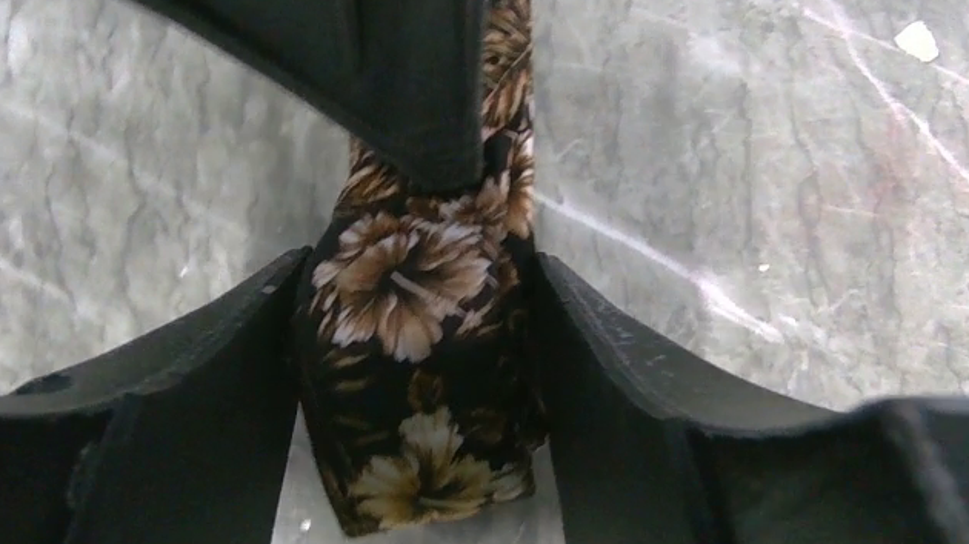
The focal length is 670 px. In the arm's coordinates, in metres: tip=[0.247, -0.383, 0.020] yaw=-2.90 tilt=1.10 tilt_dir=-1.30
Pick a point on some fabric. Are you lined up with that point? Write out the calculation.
Fabric: at (422, 409)
Spot straight below the gripper: (423, 267)
Gap right in the image ≈ 0.003 m
Gap up in the image ≈ -0.027 m
Image right, in the arm's axes = (cos(yaw), sin(yaw)) = (cos(-2.90), sin(-2.90)) = (-0.971, -0.239)
Image up, in the arm's axes = (-sin(yaw), cos(yaw)) = (0.239, -0.971)
Move = gap right · image right + gap up · image up = 0.003 · (-0.971, -0.239) + (-0.027) · (0.239, -0.971) = (-0.009, 0.026) m
New position = tip + move = (0.247, -0.383) + (-0.009, 0.026) = (0.238, -0.357) m
Distance to move = √((-0.009)² + 0.026²) = 0.028 m
Lined up (within 0.02 m)? 0.028 ≥ 0.02, so no
